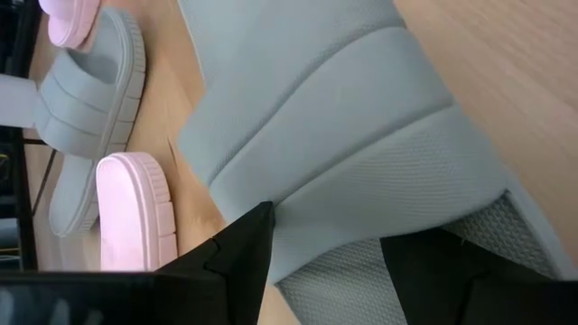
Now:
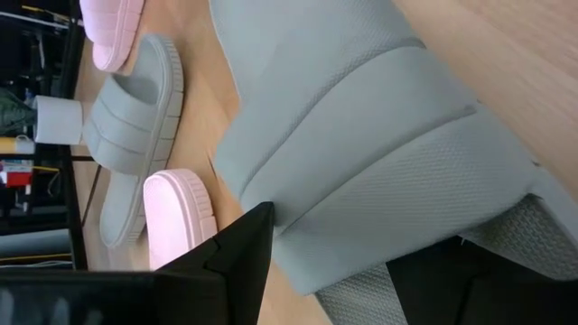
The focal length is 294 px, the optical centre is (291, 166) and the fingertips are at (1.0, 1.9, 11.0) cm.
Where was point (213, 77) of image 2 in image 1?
[176, 58]
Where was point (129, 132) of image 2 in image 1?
[83, 111]
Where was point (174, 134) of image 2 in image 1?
[134, 116]
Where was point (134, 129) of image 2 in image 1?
[89, 109]
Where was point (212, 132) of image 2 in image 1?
[173, 116]
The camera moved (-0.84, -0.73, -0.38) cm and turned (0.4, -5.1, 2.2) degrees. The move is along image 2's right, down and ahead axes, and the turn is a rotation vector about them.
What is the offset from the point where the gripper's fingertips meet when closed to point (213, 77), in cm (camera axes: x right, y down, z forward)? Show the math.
Same point in image 1: (176, 58)
Lens distortion: small
With the camera's turn undone = (176, 58) rotated by (-0.4, 5.1, -2.2) degrees = (202, 67)
Parallax in x = 202 − 213 = -11 px
Pixels from centre = 202 − 291 = -89 px
Depth = (focal length × move right − pixels from centre × move ahead) / parallax = (294 × (-0.84) − (-89) × (-0.38)) / (-11) = (-246.96 − 33.82) / (-11) = -280.78 / (-11) = 25.5 cm
Right of the camera = (x − centre x) × depth / focal length = (213 − 291) × 25.5 / 294 = -6.8 cm
Down from the camera = (y − centre y) × depth / focal length = (77 − 166) × 25.5 / 294 = -7.7 cm
From the fingertips = (right, down, depth) − fingertips = (-6.8, -7.7, 25.5) − (1.0, 1.9, 11.0) = (-7.8, -9.6, 14.5) cm
Is that point where the fingertips would close? no
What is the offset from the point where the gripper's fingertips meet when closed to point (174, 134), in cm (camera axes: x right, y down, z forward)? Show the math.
Same point in image 1: (134, 116)
Lens distortion: small
With the camera's turn undone = (134, 116) rotated by (-0.4, 5.1, -2.2) degrees = (165, 125)
Parallax in x = 165 − 174 = -9 px, too small to triangulate
Depth by eye ≈ 29.8 cm
Right of the camera = (x − centre x) × depth / focal length = (174 − 291) × 29.8 / 294 = -11.9 cm
Down from the camera = (y − centre y) × depth / focal length = (134 − 166) × 29.8 / 294 = -3.2 cm
From the fingertips = (right, down, depth) − fingertips = (-11.9, -3.2, 29.8) − (1.0, 1.9, 11.0) = (-12.9, -5.1, 18.8) cm
Is that point where the fingertips would close? no
